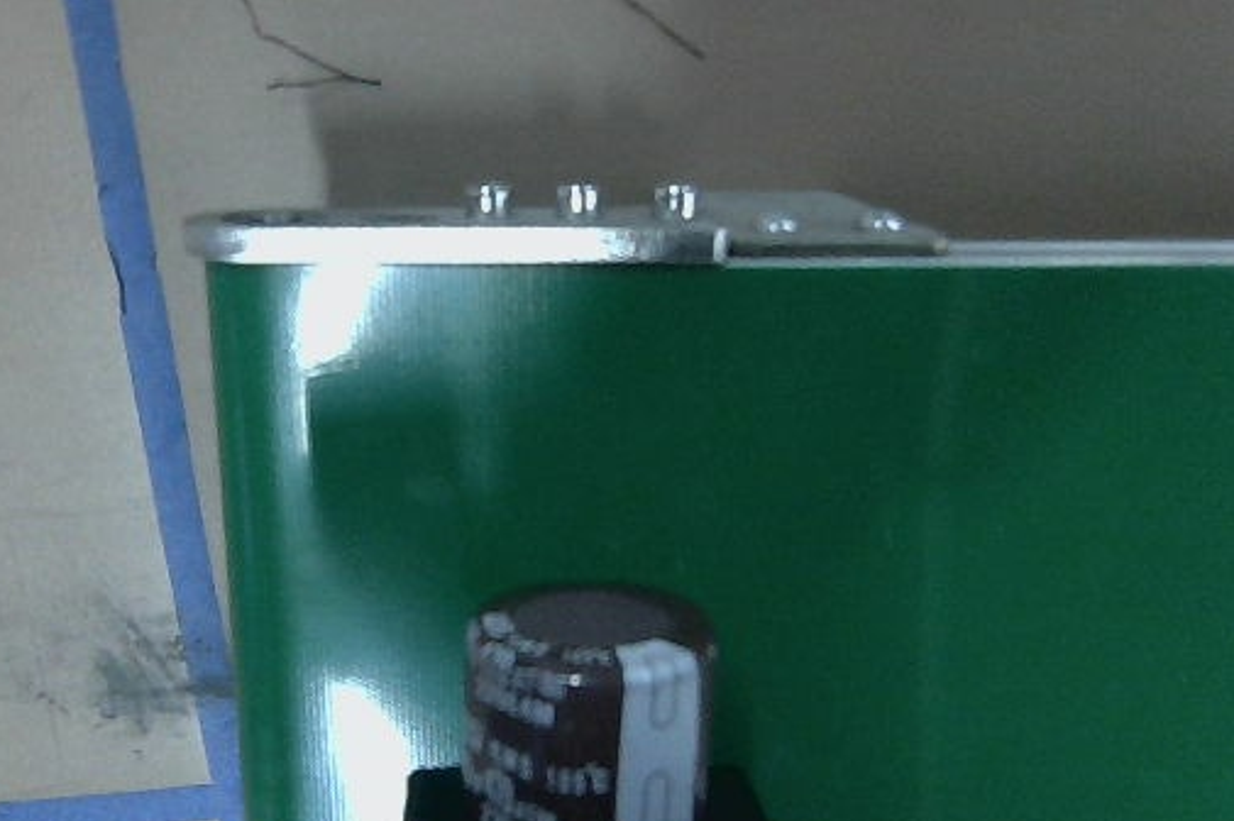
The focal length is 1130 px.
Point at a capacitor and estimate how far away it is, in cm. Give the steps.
Pixel: (590, 678)
Edges: (469, 796), (698, 805)
Size in the image = √((698 - 469)² + (805 - 796)²) = 229 px
Actual size ≈ 2.8 cm
Distance = focal length × actual size / size in the image = 1130 × 2.8 / 229 = 13.8 cm
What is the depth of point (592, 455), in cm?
17.8
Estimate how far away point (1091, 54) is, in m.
0.224
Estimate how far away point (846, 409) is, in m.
0.175
